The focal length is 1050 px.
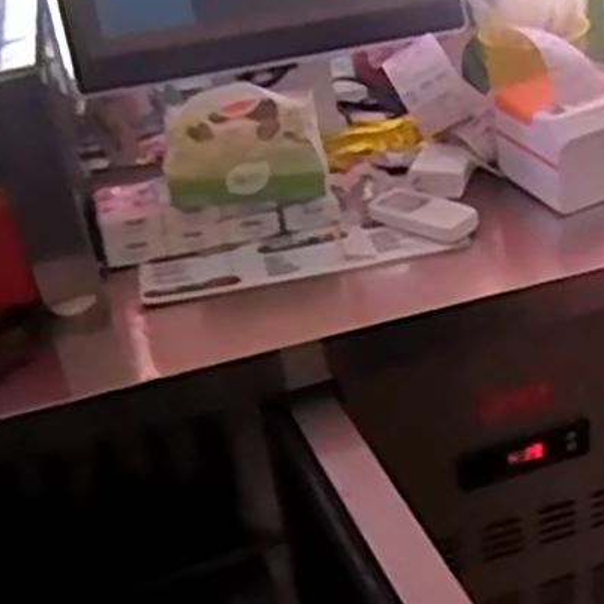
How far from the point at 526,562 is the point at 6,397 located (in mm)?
549

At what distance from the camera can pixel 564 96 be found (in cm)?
93.1

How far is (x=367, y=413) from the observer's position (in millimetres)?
900

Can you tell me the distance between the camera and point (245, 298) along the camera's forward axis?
919 millimetres

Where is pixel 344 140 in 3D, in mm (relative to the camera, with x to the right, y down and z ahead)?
(44, -162, 1062)

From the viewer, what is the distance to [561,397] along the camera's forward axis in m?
0.968

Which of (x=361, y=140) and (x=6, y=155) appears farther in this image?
(x=361, y=140)

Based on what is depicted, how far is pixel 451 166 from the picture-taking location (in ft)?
3.306

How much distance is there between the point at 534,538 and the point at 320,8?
57.3 cm

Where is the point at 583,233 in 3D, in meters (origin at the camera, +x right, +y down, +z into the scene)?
(0.263, -0.064, 0.958)

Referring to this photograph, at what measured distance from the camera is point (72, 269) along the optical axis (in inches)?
41.59

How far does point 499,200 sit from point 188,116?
298 mm

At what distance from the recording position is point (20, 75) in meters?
0.825

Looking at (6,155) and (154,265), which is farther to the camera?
(154,265)

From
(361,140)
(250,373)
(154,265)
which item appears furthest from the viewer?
(361,140)

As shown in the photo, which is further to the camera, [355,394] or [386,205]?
[386,205]

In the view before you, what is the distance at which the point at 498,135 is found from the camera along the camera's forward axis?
1000 mm

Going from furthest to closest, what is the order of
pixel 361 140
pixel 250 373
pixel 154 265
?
pixel 361 140 > pixel 154 265 > pixel 250 373

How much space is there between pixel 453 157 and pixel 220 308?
28.2 centimetres

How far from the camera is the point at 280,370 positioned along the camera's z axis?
2.792ft

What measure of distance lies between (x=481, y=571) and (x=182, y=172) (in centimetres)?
49.7

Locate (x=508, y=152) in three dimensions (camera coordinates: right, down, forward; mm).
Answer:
(201, -145, 1006)

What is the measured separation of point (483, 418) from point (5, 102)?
1.574 ft
